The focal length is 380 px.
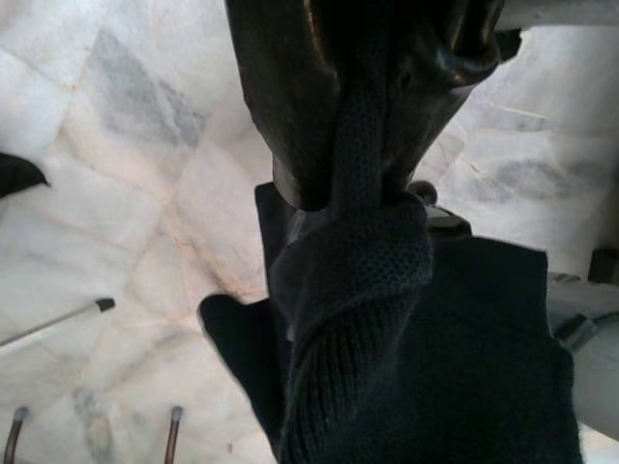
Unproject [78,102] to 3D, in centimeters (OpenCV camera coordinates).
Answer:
(-43.9, -25.7, 72.8)

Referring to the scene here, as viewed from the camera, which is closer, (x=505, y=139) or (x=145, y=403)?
(x=505, y=139)

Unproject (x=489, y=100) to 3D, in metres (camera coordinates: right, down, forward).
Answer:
(0.335, -0.259, 0.721)

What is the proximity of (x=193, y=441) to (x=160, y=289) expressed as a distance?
1.480 ft

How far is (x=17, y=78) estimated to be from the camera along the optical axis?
0.715 meters

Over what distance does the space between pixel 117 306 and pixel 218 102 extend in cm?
50.4

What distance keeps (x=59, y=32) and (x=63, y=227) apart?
373 mm

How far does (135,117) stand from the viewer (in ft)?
2.420

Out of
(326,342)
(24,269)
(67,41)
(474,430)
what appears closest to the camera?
(326,342)

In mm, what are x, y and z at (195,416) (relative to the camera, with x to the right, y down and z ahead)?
(-294, 454, 986)

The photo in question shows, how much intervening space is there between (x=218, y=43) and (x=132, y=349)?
69.5cm

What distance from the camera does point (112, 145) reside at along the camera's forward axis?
0.754 metres

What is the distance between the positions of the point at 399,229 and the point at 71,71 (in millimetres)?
852

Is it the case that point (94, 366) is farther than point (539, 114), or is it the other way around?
point (94, 366)

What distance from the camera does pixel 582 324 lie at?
23.7 centimetres

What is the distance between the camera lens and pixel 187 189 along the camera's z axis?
785 millimetres

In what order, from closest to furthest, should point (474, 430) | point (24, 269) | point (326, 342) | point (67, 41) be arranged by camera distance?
point (326, 342) < point (474, 430) < point (67, 41) < point (24, 269)

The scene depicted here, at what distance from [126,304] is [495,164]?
84.0cm

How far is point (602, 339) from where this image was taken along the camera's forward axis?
0.775 feet

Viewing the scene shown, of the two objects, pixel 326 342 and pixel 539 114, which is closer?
pixel 326 342

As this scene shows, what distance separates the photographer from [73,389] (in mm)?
940

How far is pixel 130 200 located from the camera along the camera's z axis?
31.08 inches

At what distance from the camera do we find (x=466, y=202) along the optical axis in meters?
0.788
